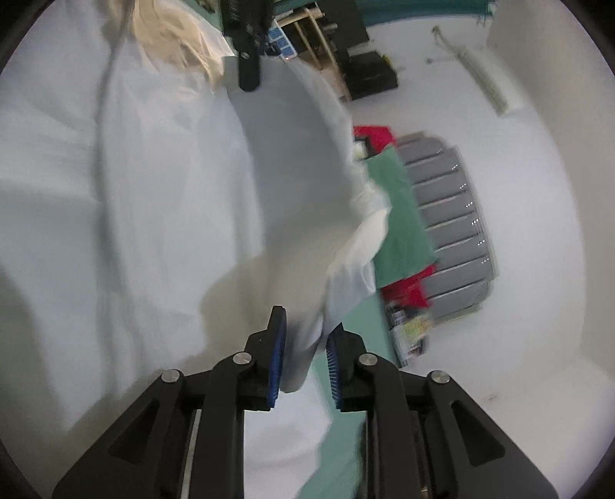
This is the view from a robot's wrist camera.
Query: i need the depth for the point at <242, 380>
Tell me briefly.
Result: Depth: 69 mm.
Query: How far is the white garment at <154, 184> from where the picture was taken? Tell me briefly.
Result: Depth: 107 mm.
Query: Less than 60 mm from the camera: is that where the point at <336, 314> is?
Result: no
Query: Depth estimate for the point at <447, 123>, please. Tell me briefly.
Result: Roughly 1518 mm.
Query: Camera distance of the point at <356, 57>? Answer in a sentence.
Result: I'd say 1496 mm.
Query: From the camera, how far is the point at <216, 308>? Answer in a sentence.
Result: It's about 127 mm away.
